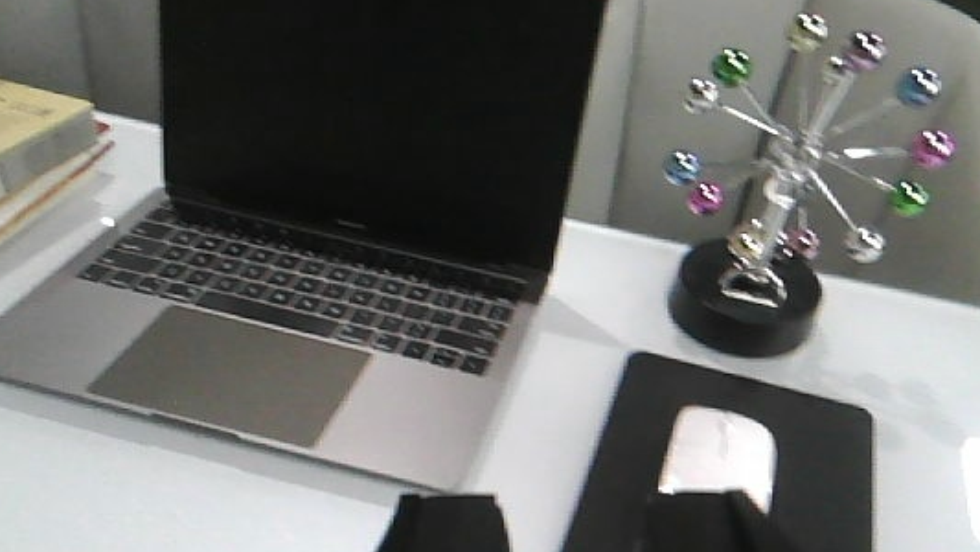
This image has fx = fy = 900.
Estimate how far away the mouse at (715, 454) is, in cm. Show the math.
Physical size: about 6.1 cm
Endpoints: (667, 445), (775, 467)
Size in the image = sqrt((775 - 667)^2 + (467 - 445)^2) = 110 px
Depth = focal length * physical size / size in the image = 900 * 6.1 / 110 = 49.9 cm
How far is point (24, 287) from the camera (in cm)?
58.3
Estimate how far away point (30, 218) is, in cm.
63.8
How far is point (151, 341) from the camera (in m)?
0.546
